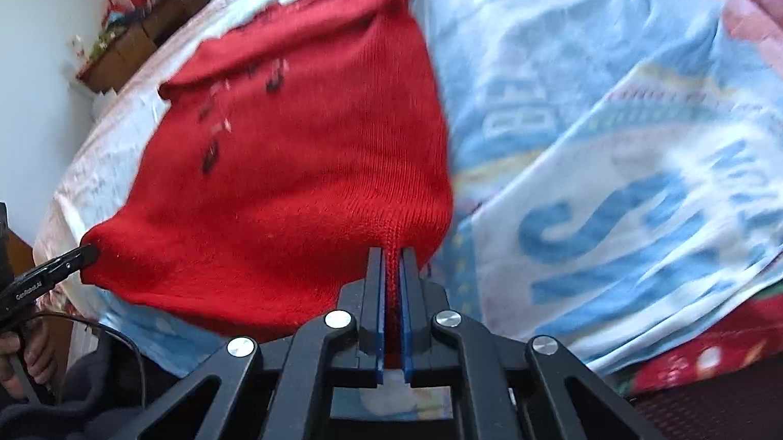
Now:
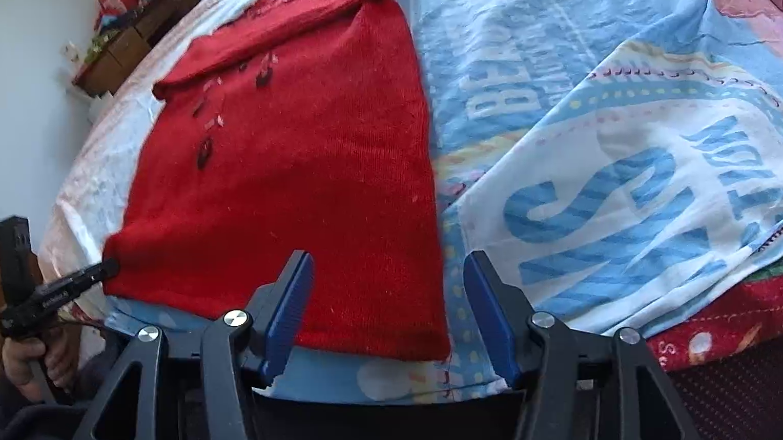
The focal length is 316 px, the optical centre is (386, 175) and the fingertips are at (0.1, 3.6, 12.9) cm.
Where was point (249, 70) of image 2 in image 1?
[259, 75]
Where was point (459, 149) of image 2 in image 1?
[476, 167]
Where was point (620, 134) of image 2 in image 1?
[634, 157]
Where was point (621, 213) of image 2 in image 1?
[634, 234]
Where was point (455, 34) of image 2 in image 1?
[471, 50]
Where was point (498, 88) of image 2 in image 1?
[515, 107]
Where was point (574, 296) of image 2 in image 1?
[582, 314]
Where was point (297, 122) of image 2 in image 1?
[308, 131]
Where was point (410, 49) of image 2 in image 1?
[426, 64]
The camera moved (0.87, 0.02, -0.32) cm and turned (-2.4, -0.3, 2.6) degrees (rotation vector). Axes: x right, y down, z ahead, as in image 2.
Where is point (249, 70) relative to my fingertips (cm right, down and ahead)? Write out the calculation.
Same point in image 1: (259, 75)
Lens distortion: too large to triangulate
Estimated depth: about 29.5 cm
Right of the camera: about -14.3 cm
Down from the camera: about -10.9 cm
From the fingertips = (right, down, depth) - fingertips = (-14.3, -10.9, 29.5) - (0.1, 3.6, 12.9) = (-14.4, -14.5, 16.6) cm
Between the fingers? no
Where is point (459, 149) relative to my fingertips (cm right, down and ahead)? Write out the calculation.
Same point in image 1: (476, 167)
Lens distortion: small
With the camera's turn undone = (476, 167) rotated by (2.4, 0.3, -2.6) degrees = (477, 150)
Disparity in x = 477 - 459 = 18 px
Pixels from centre = 477 - 386 = 91 px
Depth = (focal length * move right - pixels from centre * move ahead) / disparity = (316 * 0.87 - 91 * (-0.32)) / 18 = (274.92 - (-29.12)) / 18 = 304.04 / 18 = 16.9 cm
Right of the camera = (x - centre x) * depth / focal length = (459 - 386) * 16.9 / 316 = 3.9 cm
Down from the camera = (y - centre y) * depth / focal length = (149 - 175) * 16.9 / 316 = -1.4 cm
From the fingertips = (right, down, depth) - fingertips = (3.9, -1.4, 16.9) - (0.1, 3.6, 12.9) = (3.8, -5.0, 4.0) cm
Between the fingers? no
